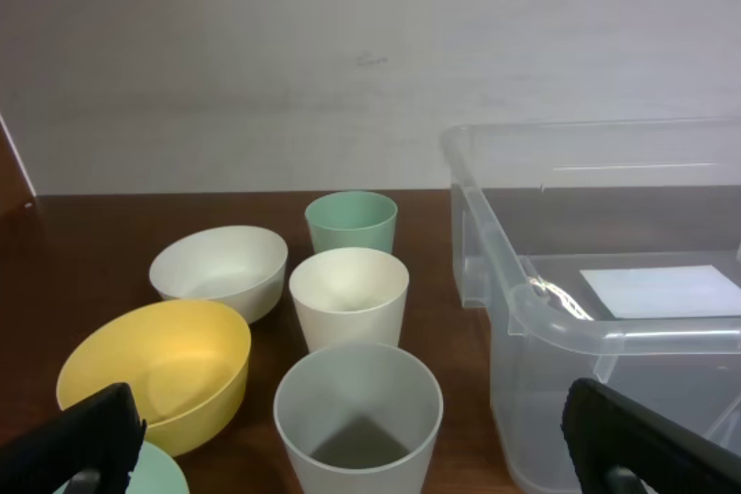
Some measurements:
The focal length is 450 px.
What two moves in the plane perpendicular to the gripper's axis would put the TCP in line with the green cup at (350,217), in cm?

Left 0.7 cm, then down 8.3 cm.

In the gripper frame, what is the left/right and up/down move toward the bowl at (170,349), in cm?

Left 14.4 cm, then down 14.8 cm.

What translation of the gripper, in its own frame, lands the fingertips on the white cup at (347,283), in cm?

Left 0.7 cm, then down 9.7 cm, then forward 21.5 cm.

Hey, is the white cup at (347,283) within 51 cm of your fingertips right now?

Yes.

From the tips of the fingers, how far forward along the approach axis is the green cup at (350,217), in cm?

31.0 cm.

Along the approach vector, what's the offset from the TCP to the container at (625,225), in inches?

12.7 in.

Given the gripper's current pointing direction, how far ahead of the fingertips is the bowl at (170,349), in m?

0.202 m.

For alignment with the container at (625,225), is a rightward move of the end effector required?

Yes.

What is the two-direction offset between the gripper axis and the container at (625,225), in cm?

Right 25.7 cm, then down 9.6 cm.

